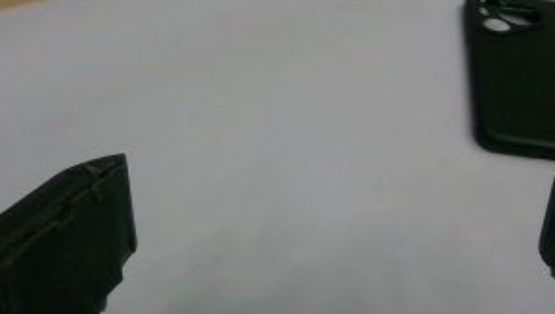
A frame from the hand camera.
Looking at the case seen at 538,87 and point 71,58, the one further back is point 71,58.
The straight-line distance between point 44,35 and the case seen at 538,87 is 334 mm.
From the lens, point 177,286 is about 176 mm away.
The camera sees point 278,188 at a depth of 208 mm.
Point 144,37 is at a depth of 303 mm.
